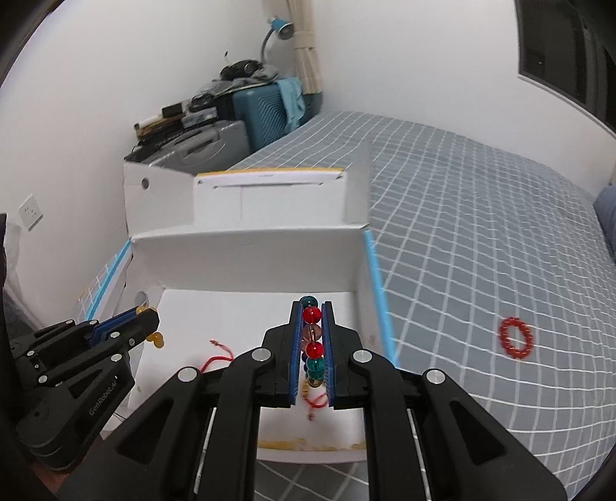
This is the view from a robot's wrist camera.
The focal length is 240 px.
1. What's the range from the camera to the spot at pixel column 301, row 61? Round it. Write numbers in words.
Eighty-five centimetres
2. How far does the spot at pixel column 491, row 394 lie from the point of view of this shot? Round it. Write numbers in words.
Twenty centimetres
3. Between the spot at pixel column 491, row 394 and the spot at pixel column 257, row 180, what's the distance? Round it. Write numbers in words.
Fifty-five centimetres
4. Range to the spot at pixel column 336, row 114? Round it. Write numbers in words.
One hundred two centimetres
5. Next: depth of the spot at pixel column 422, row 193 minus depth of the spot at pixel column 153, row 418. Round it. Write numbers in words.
Fifty-three centimetres
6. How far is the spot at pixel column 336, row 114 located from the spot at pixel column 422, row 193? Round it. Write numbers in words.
Seventy centimetres
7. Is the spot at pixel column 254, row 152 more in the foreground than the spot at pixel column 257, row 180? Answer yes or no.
No
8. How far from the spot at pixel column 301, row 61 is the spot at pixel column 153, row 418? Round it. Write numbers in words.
One hundred twenty-three centimetres
